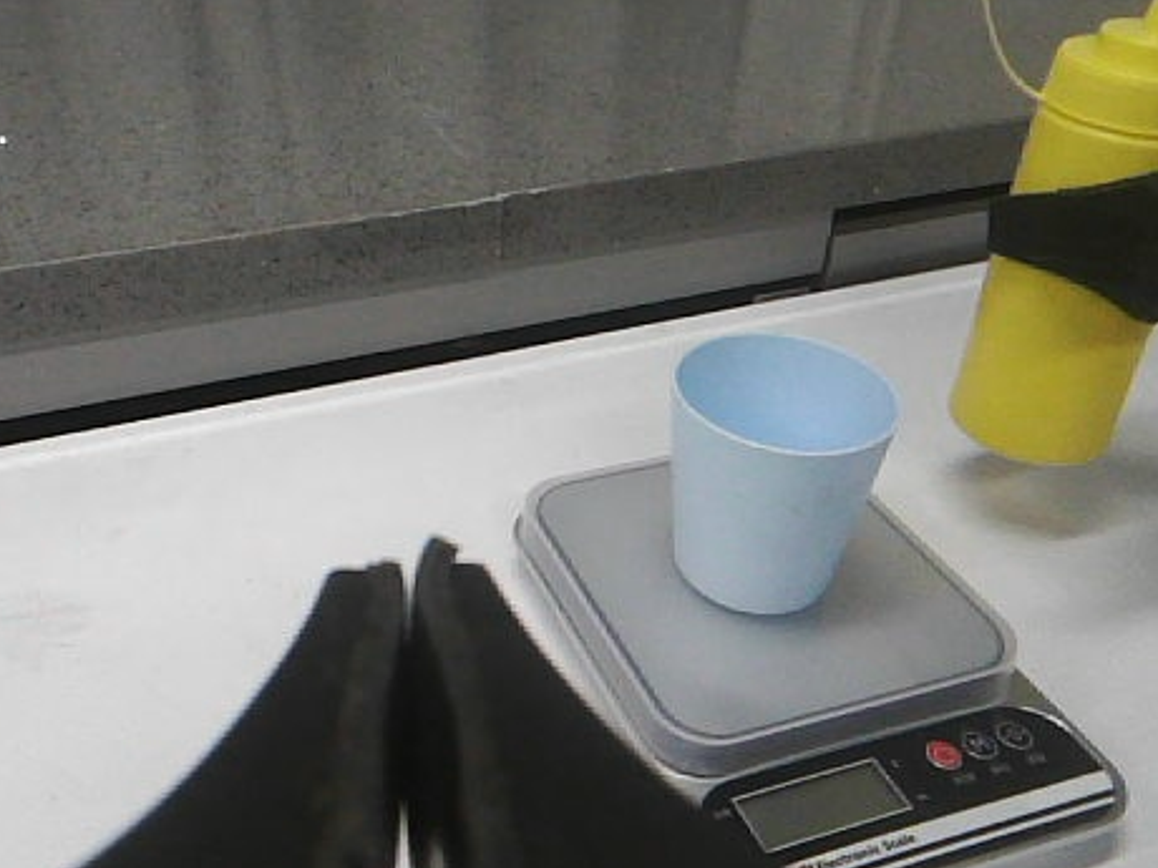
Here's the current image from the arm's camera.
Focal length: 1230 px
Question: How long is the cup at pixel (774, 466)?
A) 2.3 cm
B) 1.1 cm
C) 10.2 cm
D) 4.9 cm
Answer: C) 10.2 cm

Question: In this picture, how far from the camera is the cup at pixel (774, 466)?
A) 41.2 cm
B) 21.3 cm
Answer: A) 41.2 cm

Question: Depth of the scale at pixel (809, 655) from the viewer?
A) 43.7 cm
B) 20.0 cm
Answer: A) 43.7 cm

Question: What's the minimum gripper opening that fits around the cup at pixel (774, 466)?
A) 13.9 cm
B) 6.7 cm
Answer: B) 6.7 cm

